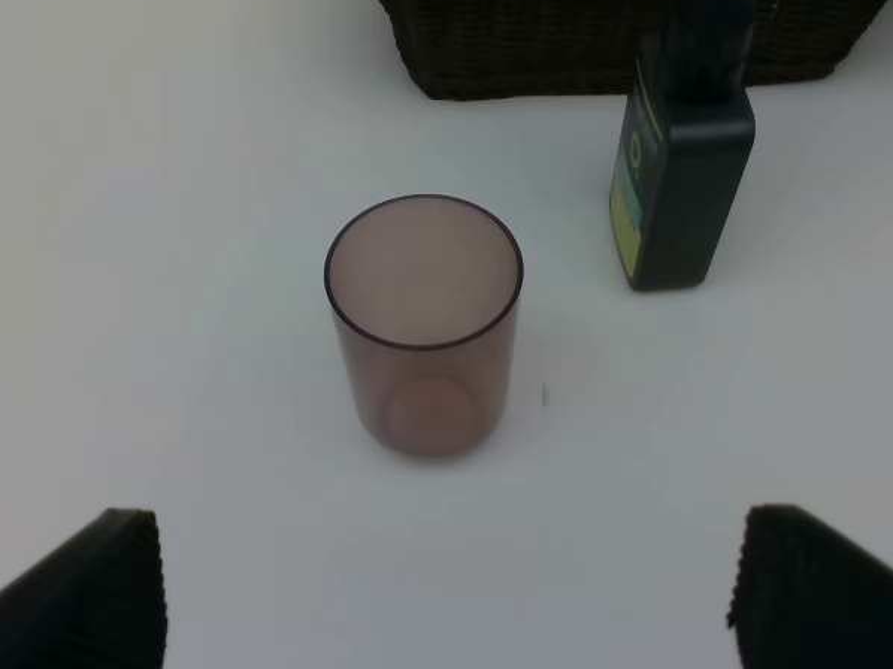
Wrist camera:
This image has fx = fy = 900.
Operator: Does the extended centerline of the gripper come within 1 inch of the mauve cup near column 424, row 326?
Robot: Nope.
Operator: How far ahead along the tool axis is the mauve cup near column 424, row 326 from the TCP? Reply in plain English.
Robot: Counting only the direction the gripper points, the mauve cup near column 424, row 326 is ahead of the jaw tips by 9.7 inches.
